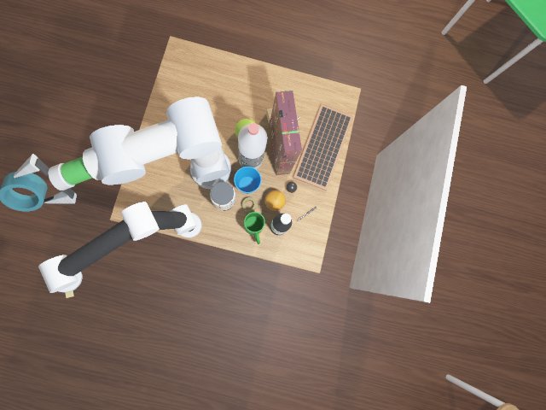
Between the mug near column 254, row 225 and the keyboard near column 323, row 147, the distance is 0.38 m.
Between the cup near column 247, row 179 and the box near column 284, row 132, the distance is 0.31 m.
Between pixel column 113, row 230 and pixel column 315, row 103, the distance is 0.87 m.
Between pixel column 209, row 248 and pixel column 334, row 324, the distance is 0.75 m.
